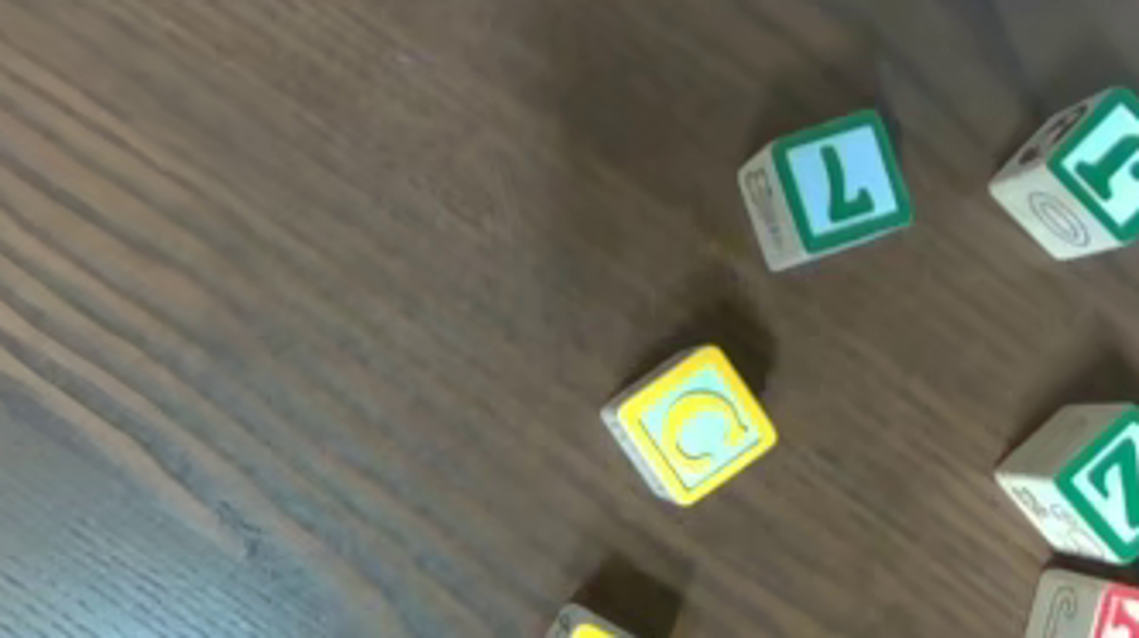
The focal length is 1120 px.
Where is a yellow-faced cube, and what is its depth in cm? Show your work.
Position in the image: (684, 420)
Endpoints: (637, 463), (747, 387)
Apparent size = √((747 − 637)² + (463 − 387)²) = 134 px
Actual size ≈ 3.3 cm
Depth = focal length × actual size ÷ apparent size = 1120 × 3.3 ÷ 134 = 27.6 cm
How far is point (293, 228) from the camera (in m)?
0.30
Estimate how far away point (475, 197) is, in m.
0.30
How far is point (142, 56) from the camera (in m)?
0.30
